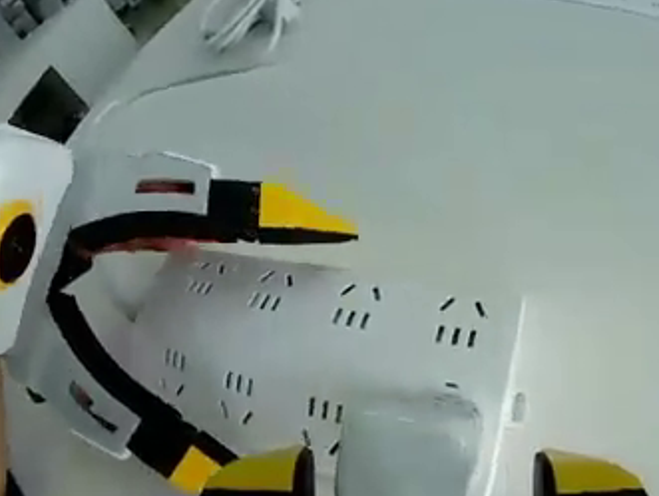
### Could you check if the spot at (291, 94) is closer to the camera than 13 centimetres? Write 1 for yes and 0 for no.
0

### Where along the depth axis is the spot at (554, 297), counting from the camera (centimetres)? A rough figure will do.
17 centimetres.

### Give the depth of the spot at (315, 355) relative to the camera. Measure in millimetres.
174 millimetres.

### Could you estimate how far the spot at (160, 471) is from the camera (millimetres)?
152 millimetres.

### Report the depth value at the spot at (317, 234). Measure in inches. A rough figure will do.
7 inches.

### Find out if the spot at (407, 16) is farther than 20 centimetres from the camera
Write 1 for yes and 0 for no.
1

